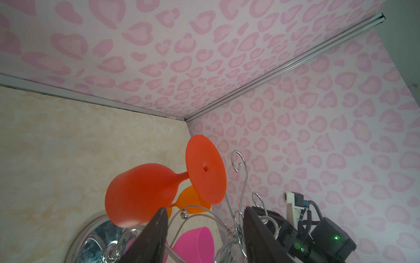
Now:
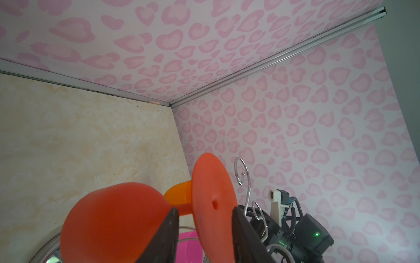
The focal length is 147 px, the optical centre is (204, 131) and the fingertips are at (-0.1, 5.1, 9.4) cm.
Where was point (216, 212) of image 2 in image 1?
[206, 173]
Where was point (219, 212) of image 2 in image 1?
[209, 174]
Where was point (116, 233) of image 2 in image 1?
[141, 193]
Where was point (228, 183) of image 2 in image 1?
[217, 155]
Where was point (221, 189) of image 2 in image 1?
[210, 159]
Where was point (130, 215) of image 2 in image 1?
[149, 183]
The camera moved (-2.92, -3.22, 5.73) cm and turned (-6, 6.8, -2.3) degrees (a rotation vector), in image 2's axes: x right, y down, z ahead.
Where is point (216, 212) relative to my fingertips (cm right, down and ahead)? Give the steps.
Match in image 1: (206, 173)
Lens distortion: small
With the camera's turn undone = (206, 173) rotated by (6, -6.8, 2.3) degrees = (187, 157)
Shift in y = 157 - 212 = -55 px
Pixels from centre = 157 - 131 = 26 px
Depth = (focal length × move down - pixels from centre × move ahead) / shift = (147 × (-3.22) - 26 × 5.73) / (-55) = (-473.34 - 148.98) / (-55) = -622.32 / (-55) = 11.3 cm
Right of the camera ≈ 0.9 cm
Down from the camera ≈ 5.8 cm
From the fingertips = (right, down, depth) - fingertips = (0.9, 5.8, 11.3) - (-0.1, 5.1, 9.4) = (1.0, 0.7, 1.9) cm
Between the fingers? maybe
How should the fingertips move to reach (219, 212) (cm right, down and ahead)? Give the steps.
Match in image 1: (209, 174)
Lens distortion: small
With the camera's turn undone = (209, 174) rotated by (6, -6.8, 2.3) degrees = (190, 158)
Shift in y = 158 - 212 = -54 px
Pixels from centre = 158 - 131 = 27 px
Depth = (focal length × move down - pixels from centre × move ahead) / shift = (147 × (-3.22) - 27 × 5.73) / (-54) = (-473.34 - 154.71) / (-54) = -628.05 / (-54) = 11.6 cm
Right of the camera ≈ 1.2 cm
Down from the camera ≈ 6.0 cm
From the fingertips = (right, down, depth) - fingertips = (1.2, 6.0, 11.6) - (-0.1, 5.1, 9.4) = (1.3, 0.9, 2.2) cm
Between the fingers? no
